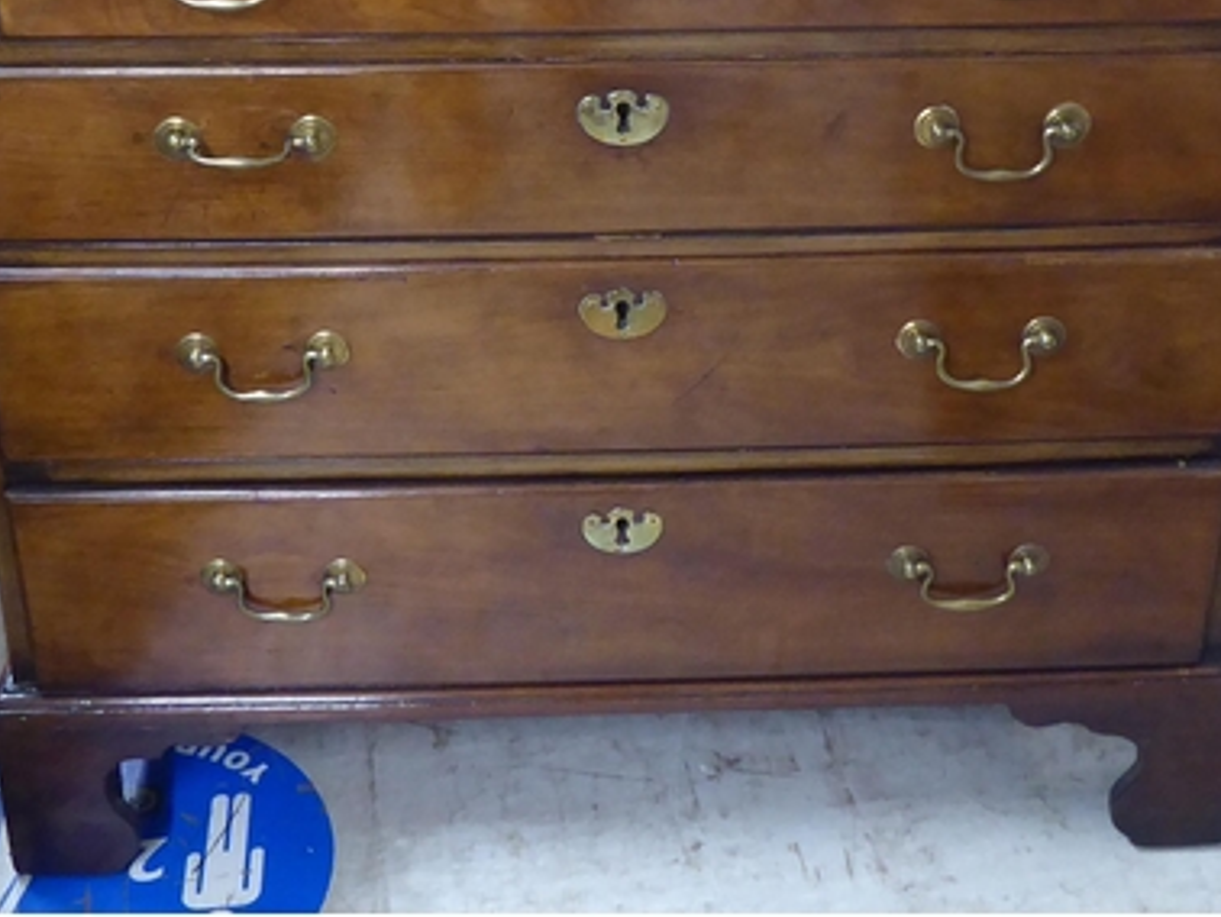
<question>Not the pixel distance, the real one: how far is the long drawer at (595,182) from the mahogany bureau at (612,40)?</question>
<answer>11 centimetres.</answer>
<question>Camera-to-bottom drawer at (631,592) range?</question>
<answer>191 centimetres.</answer>
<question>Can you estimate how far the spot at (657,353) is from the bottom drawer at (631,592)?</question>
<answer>21 centimetres.</answer>
